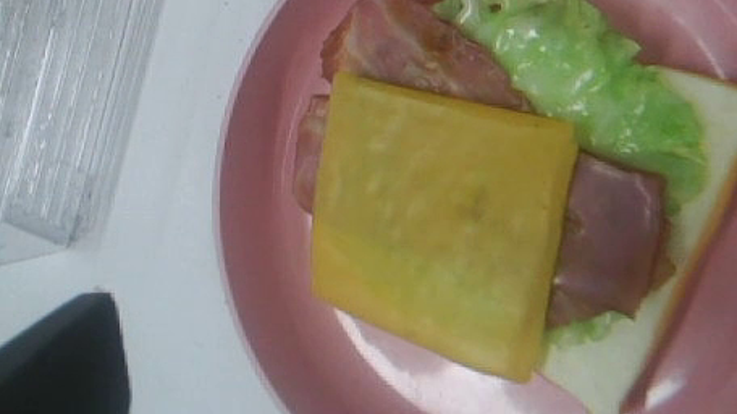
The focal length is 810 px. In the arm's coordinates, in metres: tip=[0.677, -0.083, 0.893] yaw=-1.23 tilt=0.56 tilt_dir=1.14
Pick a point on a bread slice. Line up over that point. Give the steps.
Bread slice: at (597, 361)
Going straight down, the gripper lands at: (598, 241)
Gap right in the picture ≈ -0.002 m
Gap up in the picture ≈ -0.036 m
Picture right, in the arm's axes = (cos(yaw), sin(yaw)) = (cos(-1.23), sin(-1.23)) = (0.334, -0.942)
Picture up, in the arm's axes = (-sin(yaw), cos(yaw)) = (0.942, 0.334)
Move = gap right × picture right + gap up × picture up = -0.002 × (0.334, -0.942) + (-0.036) × (0.942, 0.334) = (-0.035, -0.010) m
Goal = tip + move = (0.677, -0.083) + (-0.035, -0.010) = (0.642, -0.093) m
Length of the move = √((-0.035)² + (-0.010)²) = 0.036 m
Lined up before the move (within 0.02 m)? 0.036 ≥ 0.02, so no
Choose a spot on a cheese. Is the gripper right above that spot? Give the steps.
Cheese: at (438, 188)
Going straight down, the gripper lands at: (598, 241)
Gap right in the picture ≈ -0.051 m
Gap up in the picture ≈ 0.015 m
Picture right, in the arm's axes = (cos(yaw), sin(yaw)) = (cos(-1.23), sin(-1.23)) = (0.334, -0.942)
Picture up, in the arm's axes = (-sin(yaw), cos(yaw)) = (0.942, 0.334)
Move = gap right × picture right + gap up × picture up = -0.051 × (0.334, -0.942) + 0.015 × (0.942, 0.334) = (-0.003, 0.053) m
Goal = tip + move = (0.677, -0.083) + (-0.003, 0.053) = (0.674, -0.030) m
Length of the move = √((-0.003)² + 0.053²) = 0.053 m
Lined up (within 0.02 m)? 0.053 ≥ 0.02, so no
